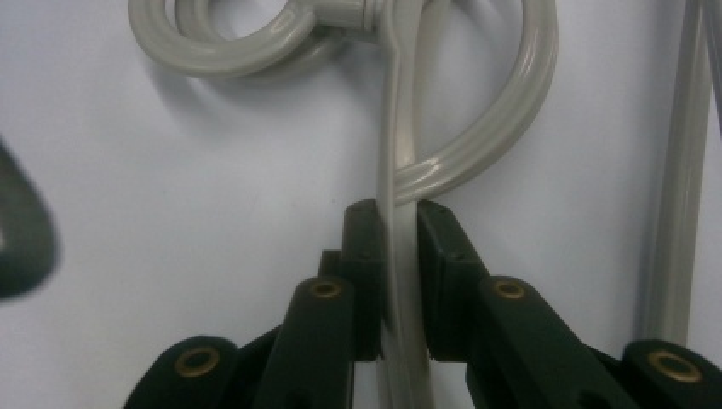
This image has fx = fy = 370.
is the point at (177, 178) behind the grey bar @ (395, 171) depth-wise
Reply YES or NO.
YES

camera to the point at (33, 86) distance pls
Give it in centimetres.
13.3 centimetres

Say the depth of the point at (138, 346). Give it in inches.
4.3 inches

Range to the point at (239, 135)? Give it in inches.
5.1 inches

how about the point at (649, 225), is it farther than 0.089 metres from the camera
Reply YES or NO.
YES

